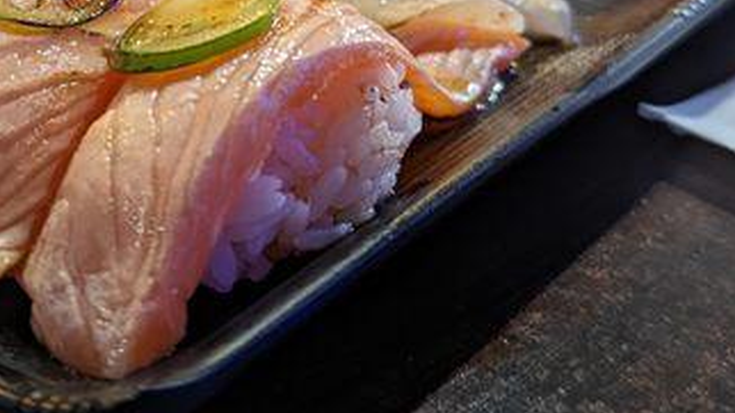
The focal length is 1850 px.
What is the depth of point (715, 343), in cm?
25.4
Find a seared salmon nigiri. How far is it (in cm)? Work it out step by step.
Position in the image: (220, 176)
Opposite edges: (37, 327), (389, 35)
Size in the image = √((389 - 37)² + (327 - 35)²) = 457 px
True size ≈ 5.9 cm
Depth = focal length × true size / size in the image = 1850 × 5.9 / 457 = 23.9 cm
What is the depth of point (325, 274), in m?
0.237
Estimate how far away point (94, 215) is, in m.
0.234
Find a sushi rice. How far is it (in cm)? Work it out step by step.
Position in the image: (318, 176)
Opposite edges: (211, 286), (405, 87)
Size in the image = √((405 - 211)² + (286 - 87)²) = 278 px
True size ≈ 3.7 cm
Depth = focal length × true size / size in the image = 1850 × 3.7 / 278 = 24.6 cm
